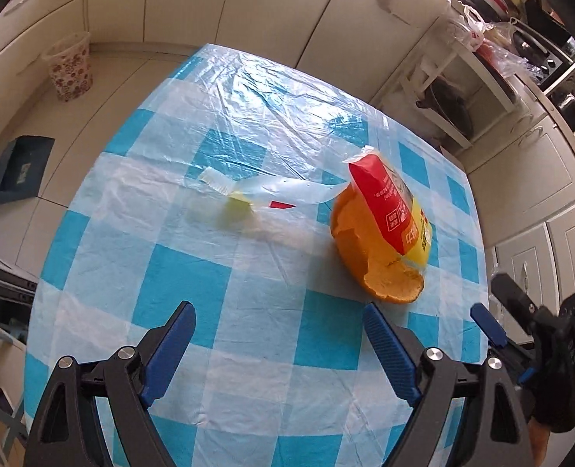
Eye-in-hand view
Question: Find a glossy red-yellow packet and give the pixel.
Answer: 401,209

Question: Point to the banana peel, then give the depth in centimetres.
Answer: not in view

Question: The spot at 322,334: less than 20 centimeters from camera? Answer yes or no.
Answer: yes

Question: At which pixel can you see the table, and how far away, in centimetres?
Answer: 241,376, 13.2 centimeters

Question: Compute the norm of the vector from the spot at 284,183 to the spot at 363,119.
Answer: 18.5 centimeters

